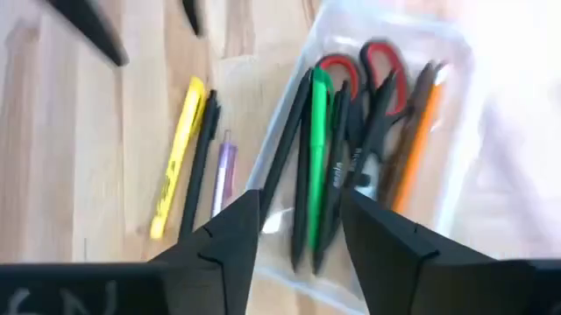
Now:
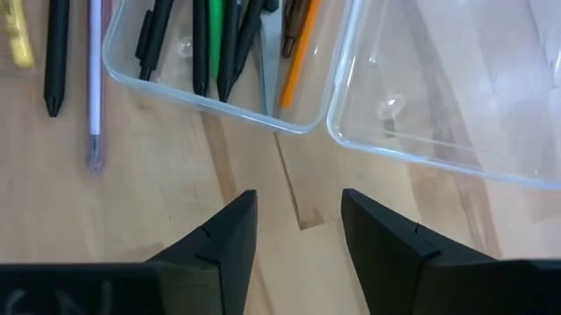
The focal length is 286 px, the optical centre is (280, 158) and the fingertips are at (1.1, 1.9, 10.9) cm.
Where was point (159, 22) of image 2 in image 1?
[267, 197]
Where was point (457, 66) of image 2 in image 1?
out of view
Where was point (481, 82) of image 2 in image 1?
out of view
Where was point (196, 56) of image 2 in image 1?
[296, 227]
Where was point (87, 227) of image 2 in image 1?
out of view
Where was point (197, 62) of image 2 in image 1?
[296, 233]
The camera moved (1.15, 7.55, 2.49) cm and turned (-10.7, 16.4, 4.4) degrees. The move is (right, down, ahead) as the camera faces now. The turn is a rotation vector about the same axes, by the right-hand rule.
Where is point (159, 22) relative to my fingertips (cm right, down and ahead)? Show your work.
Same point in image 1: (267, 197)
Lens distortion: small
With the camera's turn undone = (267, 197) rotated by (10.7, -16.4, -4.4) degrees = (183, 148)
Parallax in y = 148 - 22 = 126 px
Pixels from centre = 148 - 158 = -10 px
Depth = (focal length × move down - pixels from centre × move ahead) / parallax = (286 × 7.55 - (-10) × 2.49) / 126 = (2159.3 - (-24.9)) / 126 = 2184.2 / 126 = 17.3 cm
Right of the camera ≈ -7.4 cm
Down from the camera ≈ -8.4 cm
Offset = (right, down, depth) - fingertips = (-7.4, -8.4, 17.3) - (1.1, 1.9, 10.9) = (-8.5, -10.3, 6.4) cm
Between the fingers? no
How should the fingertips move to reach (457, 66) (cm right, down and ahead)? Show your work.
Same point in image 1: out of view, so can't triangulate
Depth ≈ 21.7 cm
Right of the camera ≈ 13.6 cm
Down from the camera ≈ -7.1 cm
Offset = (right, down, depth) - fingertips = (13.6, -7.1, 21.7) - (1.1, 1.9, 10.9) = (12.5, -9.0, 10.8) cm
Between the fingers? no
